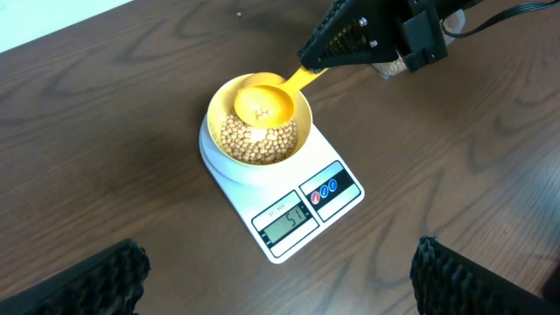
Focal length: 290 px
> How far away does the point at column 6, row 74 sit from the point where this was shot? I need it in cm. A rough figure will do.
40 centimeters from the camera.
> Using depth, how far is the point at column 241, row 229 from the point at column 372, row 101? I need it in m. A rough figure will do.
Around 0.28 meters, point to point.
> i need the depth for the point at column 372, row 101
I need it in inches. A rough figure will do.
I'd estimate 18 inches.
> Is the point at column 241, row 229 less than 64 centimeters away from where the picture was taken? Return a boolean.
true
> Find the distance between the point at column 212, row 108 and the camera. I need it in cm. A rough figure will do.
About 32 centimeters from the camera.
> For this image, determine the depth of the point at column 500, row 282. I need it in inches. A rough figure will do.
Close to 3 inches.
